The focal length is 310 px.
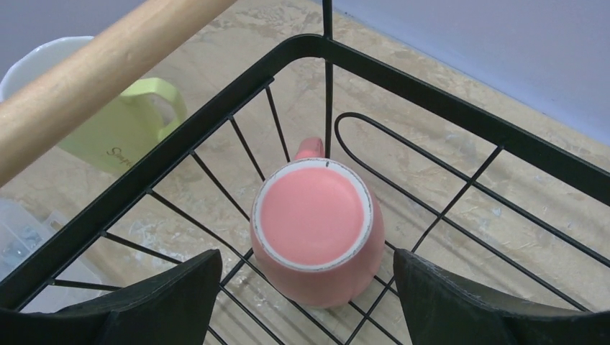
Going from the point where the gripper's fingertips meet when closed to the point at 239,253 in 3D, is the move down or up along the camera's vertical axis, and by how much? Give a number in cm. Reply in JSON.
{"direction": "down", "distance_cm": 3.1}

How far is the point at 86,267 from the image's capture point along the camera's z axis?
25.1cm

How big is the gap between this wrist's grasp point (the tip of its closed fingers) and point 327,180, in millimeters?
37

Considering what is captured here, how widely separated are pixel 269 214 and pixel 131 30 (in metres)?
0.092

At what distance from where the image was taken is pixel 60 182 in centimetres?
31.6

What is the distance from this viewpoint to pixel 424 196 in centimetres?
28.4

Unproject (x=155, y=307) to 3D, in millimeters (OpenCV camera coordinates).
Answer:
(-42, 35, 83)

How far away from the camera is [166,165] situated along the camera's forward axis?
0.482 ft

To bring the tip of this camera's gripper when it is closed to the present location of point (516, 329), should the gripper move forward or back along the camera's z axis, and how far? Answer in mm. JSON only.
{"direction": "back", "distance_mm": 86}

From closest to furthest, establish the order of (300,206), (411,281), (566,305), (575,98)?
1. (411,281)
2. (300,206)
3. (566,305)
4. (575,98)

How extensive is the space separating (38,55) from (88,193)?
131 mm

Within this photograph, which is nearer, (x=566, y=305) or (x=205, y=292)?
(x=205, y=292)

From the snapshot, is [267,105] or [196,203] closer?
[196,203]

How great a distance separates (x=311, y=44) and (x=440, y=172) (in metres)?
0.187

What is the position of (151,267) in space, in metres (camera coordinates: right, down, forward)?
(-0.140, 0.080, 0.272)

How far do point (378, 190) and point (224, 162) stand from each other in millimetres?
153

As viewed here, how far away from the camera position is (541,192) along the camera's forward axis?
0.277m

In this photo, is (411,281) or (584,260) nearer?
(411,281)

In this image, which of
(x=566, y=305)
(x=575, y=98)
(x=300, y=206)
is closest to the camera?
(x=300, y=206)

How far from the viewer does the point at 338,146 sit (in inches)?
12.33

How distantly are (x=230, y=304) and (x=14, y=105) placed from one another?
203 mm

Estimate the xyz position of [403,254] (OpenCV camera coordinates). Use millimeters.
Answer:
(39, 33, 131)

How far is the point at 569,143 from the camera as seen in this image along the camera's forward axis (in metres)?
0.296

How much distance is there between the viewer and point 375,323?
9.13 inches

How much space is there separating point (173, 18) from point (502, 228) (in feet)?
0.928

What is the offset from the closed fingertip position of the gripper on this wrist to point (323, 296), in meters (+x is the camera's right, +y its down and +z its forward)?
(0.009, 0.023, 0.007)

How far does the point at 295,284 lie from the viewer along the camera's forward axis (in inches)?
5.79
